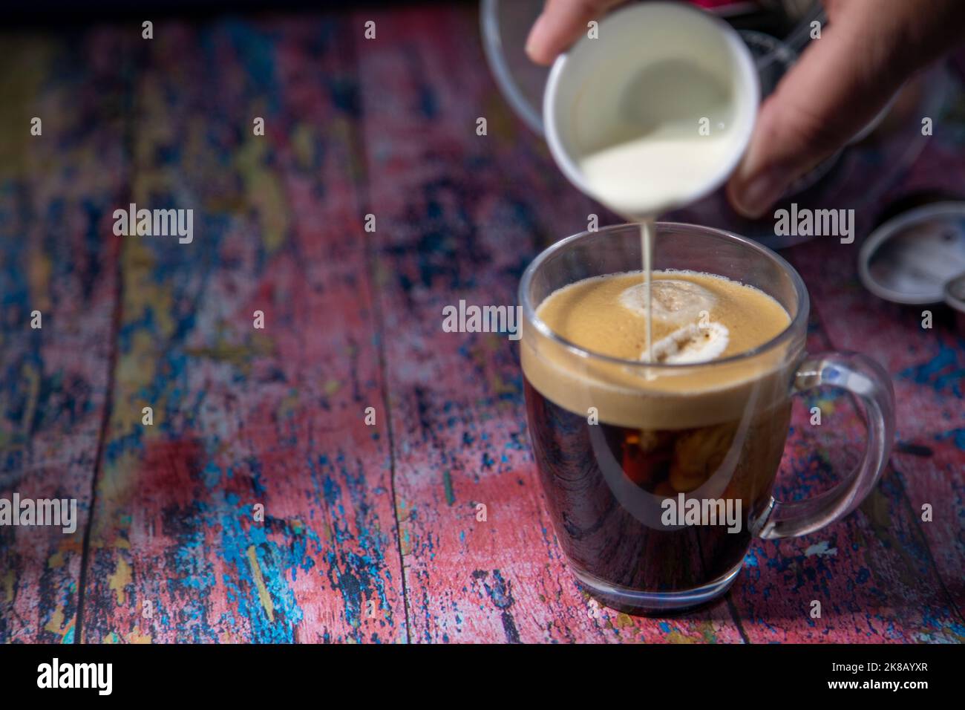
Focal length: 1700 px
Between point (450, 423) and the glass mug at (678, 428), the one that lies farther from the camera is point (450, 423).
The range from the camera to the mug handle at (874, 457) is 49 cm.
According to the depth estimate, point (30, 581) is 53 cm from the camera.
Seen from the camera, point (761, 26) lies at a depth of 66 cm.
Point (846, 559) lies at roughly 53 cm from the camera.
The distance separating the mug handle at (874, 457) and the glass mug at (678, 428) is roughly 6 cm.
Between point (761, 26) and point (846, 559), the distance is 23 cm.
